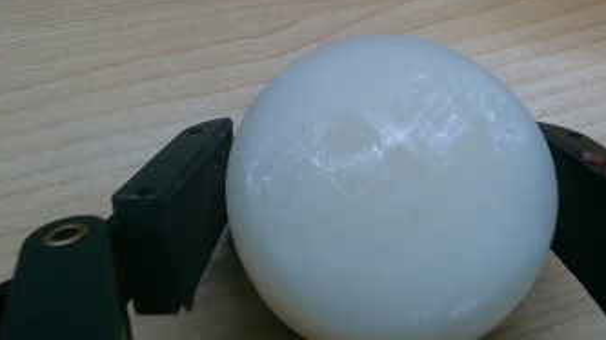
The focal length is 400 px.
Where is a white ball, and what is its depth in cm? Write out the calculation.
Location: (393, 199)
Endpoints: (228, 188), (555, 188)
Size in pixels = 555 − 228 = 327 px
Actual size ≈ 6.1 cm
Distance = focal length × actual size ÷ size in pixels = 400 × 6.1 ÷ 327 = 7.5 cm
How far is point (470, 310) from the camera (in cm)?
6.4
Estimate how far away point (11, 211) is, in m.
0.106
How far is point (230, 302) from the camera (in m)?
0.096
